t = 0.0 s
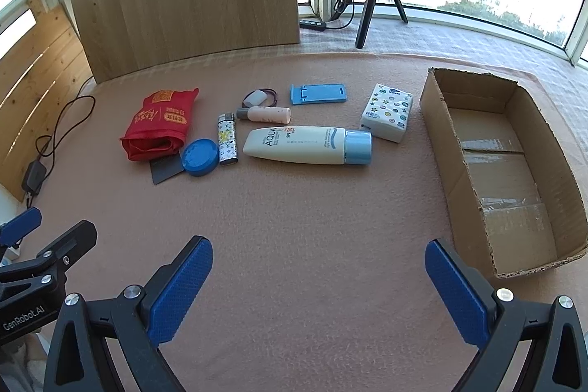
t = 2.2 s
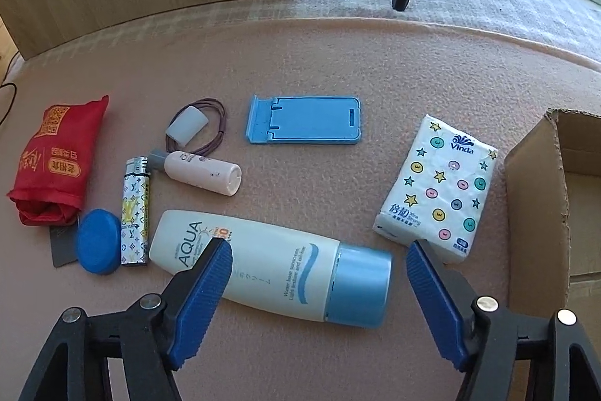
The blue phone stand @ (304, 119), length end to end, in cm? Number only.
7.9
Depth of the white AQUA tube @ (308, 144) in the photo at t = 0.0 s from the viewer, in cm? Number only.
26.7
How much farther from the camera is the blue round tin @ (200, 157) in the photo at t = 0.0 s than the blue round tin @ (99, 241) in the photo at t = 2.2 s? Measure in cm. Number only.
11.2
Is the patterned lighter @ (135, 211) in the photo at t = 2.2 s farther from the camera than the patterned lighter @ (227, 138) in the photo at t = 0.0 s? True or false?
False.
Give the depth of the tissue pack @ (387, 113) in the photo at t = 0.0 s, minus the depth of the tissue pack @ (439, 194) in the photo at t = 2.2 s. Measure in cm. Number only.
13.8
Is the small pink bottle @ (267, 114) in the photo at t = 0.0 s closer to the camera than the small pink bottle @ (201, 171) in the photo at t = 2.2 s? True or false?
False.
